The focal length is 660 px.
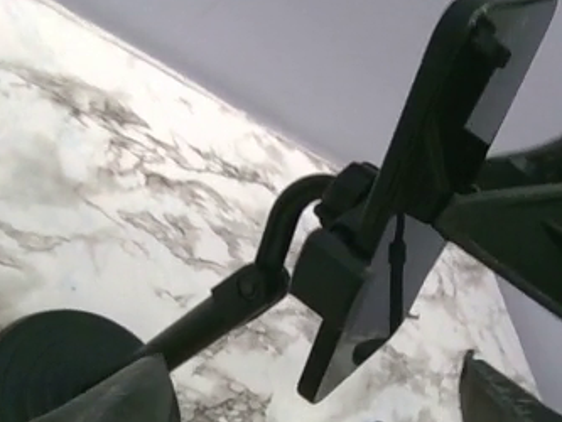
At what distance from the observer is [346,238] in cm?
20.5

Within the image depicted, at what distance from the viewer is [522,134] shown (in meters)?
0.80

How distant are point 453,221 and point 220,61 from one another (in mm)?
431

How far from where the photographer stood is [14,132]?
41.9 cm

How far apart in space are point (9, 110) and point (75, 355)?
0.17 metres

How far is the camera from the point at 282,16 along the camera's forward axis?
58.4 cm

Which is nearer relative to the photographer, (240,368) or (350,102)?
(240,368)

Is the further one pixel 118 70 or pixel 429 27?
pixel 429 27

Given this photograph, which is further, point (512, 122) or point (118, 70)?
point (512, 122)

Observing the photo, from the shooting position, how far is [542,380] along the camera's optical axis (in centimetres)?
93.6

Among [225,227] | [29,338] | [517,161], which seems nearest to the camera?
[517,161]

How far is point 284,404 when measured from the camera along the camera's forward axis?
0.47 metres

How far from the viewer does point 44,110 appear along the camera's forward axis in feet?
1.48

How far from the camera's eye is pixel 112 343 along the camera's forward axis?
0.37m

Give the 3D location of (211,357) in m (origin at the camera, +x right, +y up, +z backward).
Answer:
(-0.046, -0.098, -0.441)

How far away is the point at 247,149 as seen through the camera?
2.044 ft

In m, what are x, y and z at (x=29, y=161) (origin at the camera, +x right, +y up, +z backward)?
(-0.149, 0.028, -0.416)

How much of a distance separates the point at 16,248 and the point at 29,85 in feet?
0.42

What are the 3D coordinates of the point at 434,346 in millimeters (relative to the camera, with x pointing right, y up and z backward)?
(170, -150, -711)

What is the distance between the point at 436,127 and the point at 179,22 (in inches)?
16.54

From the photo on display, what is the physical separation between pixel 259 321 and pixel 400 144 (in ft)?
1.09

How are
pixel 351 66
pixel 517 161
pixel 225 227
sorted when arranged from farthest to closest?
1. pixel 351 66
2. pixel 225 227
3. pixel 517 161

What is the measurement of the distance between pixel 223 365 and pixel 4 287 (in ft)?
0.50
